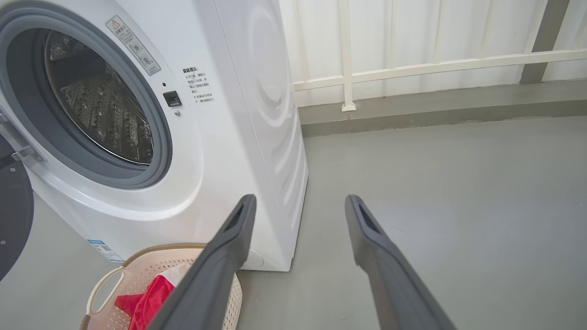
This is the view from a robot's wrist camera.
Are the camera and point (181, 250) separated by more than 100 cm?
No
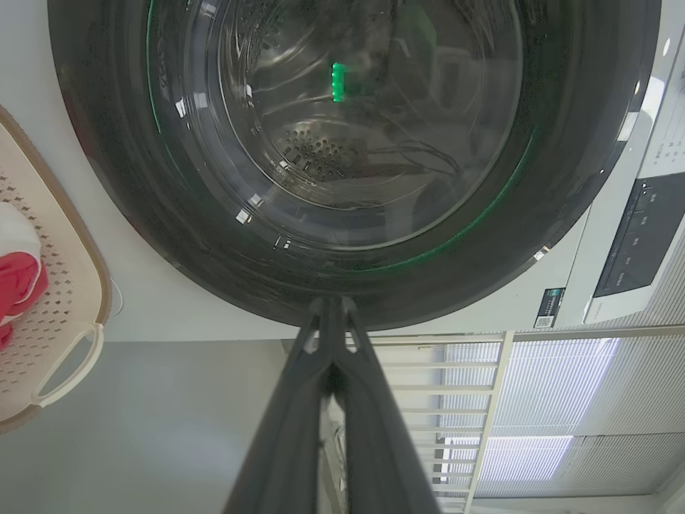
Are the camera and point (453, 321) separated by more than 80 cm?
No
